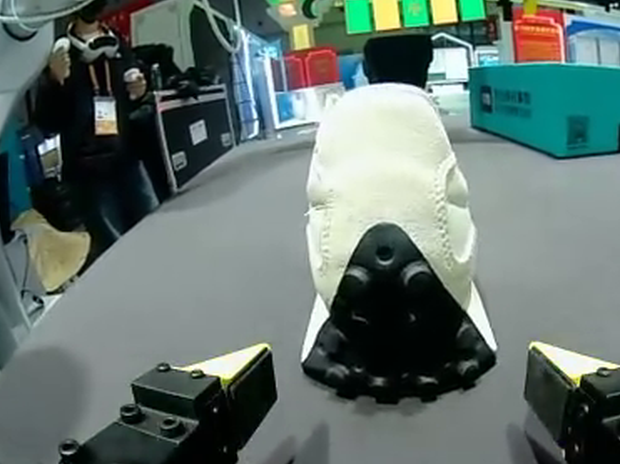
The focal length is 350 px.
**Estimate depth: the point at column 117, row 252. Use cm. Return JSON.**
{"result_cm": 38.9}

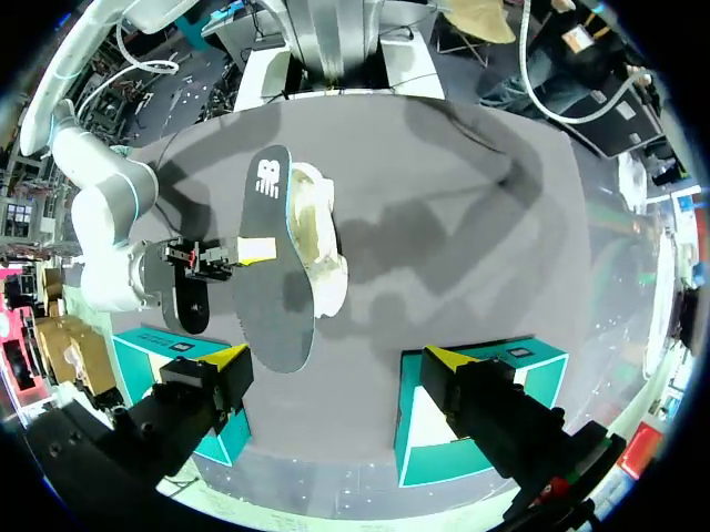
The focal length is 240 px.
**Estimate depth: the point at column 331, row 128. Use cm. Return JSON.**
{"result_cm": 47.6}

